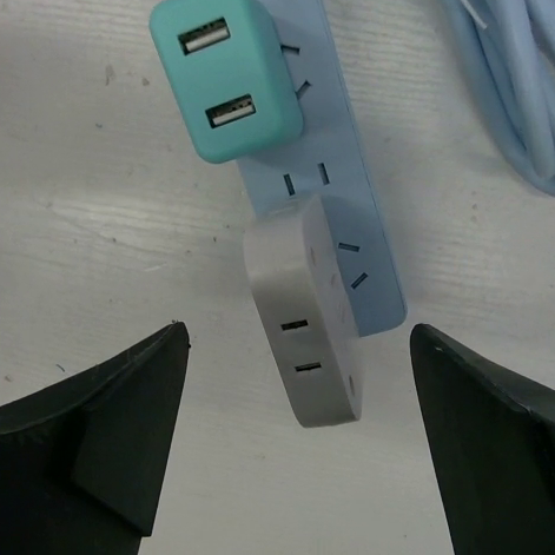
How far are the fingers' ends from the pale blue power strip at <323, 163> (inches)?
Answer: Looks like 2.4 in.
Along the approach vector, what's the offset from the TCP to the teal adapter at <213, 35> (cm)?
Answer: Around 3.3 cm to go.
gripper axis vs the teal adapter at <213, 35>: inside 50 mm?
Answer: no
